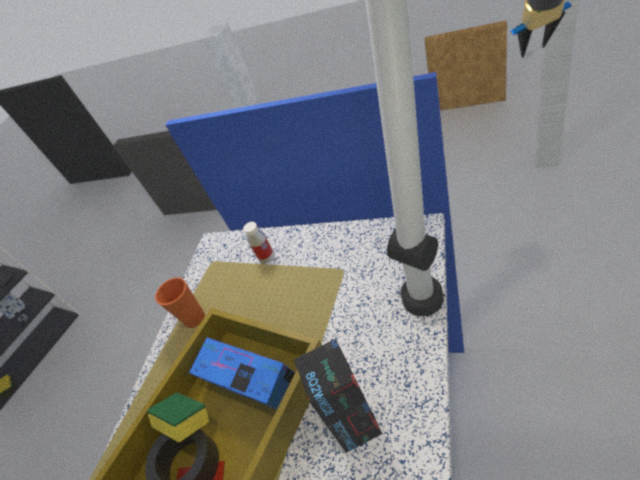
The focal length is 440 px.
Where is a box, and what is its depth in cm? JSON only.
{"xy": [337, 395], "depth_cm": 59.3}
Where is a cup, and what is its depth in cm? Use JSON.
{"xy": [183, 304], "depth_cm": 93.1}
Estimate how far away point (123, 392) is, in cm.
202.6
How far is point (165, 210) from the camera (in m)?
2.86
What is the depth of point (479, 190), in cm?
225.6
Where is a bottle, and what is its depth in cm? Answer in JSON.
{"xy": [259, 243], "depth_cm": 102.1}
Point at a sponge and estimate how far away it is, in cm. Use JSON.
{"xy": [178, 416], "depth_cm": 73.4}
